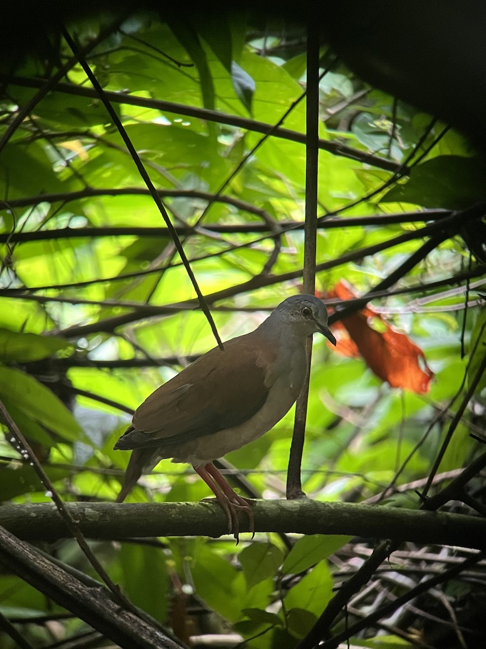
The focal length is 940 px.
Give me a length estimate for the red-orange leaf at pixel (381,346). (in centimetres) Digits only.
14.6
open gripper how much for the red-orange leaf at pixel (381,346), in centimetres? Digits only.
4.4
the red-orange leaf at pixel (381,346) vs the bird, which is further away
red-orange leaf
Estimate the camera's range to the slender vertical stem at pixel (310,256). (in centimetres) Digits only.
78.6
